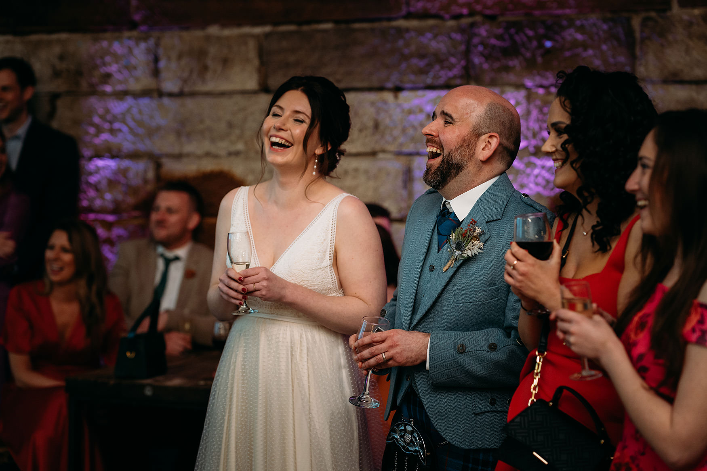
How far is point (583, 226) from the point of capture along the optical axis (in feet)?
5.75

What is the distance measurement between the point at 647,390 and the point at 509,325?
595 millimetres

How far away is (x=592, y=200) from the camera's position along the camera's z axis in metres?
1.73

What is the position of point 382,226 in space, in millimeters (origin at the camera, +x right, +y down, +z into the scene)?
(176, -54, 3525)

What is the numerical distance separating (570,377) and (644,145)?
59 centimetres

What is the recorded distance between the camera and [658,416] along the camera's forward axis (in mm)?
1241

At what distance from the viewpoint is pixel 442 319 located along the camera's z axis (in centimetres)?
196

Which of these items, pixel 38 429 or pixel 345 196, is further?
pixel 38 429

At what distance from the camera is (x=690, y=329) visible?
1.22 metres

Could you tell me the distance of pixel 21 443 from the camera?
3.24m

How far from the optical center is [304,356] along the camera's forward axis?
2.18 meters

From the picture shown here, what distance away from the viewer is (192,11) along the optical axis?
439 cm

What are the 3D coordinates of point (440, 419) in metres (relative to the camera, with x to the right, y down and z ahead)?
(0.28, 0.60, 1.87)

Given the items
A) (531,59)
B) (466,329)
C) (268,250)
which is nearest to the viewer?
(466,329)

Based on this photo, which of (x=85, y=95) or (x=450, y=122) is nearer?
(x=450, y=122)

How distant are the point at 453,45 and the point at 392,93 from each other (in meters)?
0.54

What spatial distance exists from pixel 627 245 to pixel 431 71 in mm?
2788

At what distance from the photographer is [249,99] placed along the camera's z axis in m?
4.38

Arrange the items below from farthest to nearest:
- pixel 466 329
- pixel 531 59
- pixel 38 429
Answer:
pixel 531 59 → pixel 38 429 → pixel 466 329

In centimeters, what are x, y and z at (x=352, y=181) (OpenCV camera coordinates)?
(-1, -40, 425)

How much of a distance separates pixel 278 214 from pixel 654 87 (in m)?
2.92

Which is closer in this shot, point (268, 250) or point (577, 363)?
point (577, 363)

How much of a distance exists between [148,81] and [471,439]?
12.5 feet
